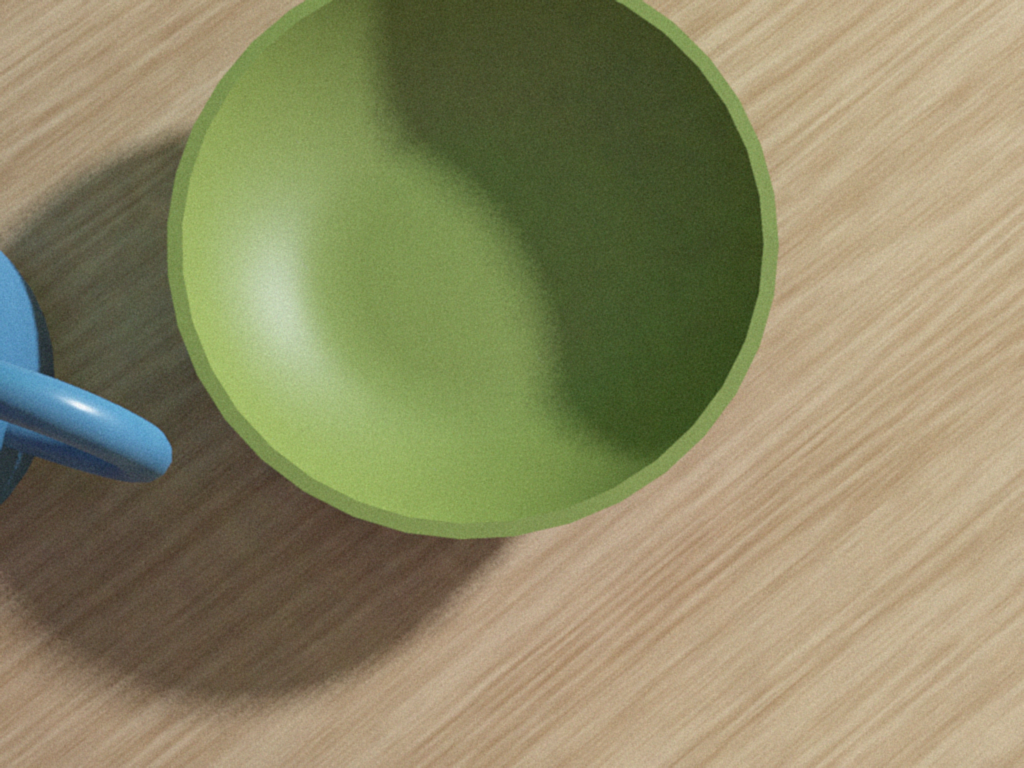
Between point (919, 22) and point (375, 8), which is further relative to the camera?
point (919, 22)

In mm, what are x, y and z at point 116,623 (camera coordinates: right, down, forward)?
(-81, 49, 371)

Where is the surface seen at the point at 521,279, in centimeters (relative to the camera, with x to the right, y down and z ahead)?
(0.2, -2.2, 38.3)

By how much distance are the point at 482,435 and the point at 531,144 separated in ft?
0.212

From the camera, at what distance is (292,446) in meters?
0.356

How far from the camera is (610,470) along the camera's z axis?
35.7 centimetres

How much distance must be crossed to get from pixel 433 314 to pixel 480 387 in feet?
0.061

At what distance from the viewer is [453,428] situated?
0.375m

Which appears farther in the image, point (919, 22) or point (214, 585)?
point (919, 22)

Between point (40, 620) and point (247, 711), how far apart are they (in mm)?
47

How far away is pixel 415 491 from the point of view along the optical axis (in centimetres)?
36.0

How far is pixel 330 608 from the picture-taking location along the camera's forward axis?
1.221 feet

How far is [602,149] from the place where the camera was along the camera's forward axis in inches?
15.21

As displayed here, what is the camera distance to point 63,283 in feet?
1.269

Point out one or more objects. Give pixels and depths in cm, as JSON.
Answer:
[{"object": "bowl", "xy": [472, 255], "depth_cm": 38.4}]

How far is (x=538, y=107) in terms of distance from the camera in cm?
38.8
